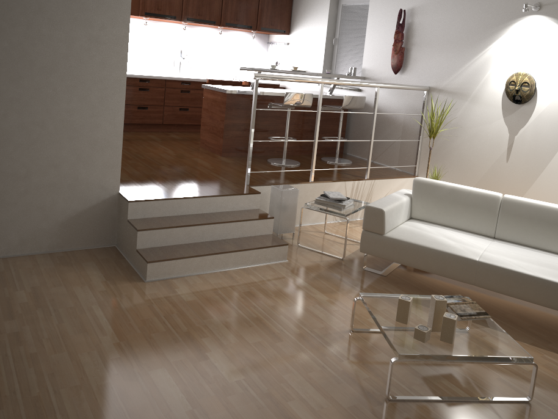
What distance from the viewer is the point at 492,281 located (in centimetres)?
388

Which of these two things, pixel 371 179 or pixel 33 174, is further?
pixel 371 179

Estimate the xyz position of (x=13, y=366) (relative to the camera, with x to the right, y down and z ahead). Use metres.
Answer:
(-1.34, 0.78, 2.83)

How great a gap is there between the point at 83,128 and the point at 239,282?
1.68 metres

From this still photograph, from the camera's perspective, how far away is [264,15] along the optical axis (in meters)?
7.84

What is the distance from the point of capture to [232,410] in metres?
2.69

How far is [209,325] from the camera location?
3419 millimetres

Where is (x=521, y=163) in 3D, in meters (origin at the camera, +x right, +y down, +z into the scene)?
(2.33, -0.44, 5.19)

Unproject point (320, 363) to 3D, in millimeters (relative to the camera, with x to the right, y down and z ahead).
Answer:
(231, 841, 3161)

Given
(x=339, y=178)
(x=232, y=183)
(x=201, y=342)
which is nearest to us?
(x=201, y=342)

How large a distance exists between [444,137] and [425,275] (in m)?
1.97

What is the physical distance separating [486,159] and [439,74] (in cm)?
111

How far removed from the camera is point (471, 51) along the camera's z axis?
5.49 m

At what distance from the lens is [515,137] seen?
5197 millimetres

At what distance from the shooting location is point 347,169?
625cm

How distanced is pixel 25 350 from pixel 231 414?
118cm

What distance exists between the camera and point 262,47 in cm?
870

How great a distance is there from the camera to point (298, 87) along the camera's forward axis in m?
8.12

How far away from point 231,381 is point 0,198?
225cm

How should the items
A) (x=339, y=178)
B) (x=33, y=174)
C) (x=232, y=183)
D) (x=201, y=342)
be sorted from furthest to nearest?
(x=339, y=178), (x=232, y=183), (x=33, y=174), (x=201, y=342)

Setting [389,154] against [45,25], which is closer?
[45,25]

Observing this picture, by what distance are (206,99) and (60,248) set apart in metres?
2.91

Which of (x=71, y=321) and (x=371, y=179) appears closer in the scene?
(x=71, y=321)
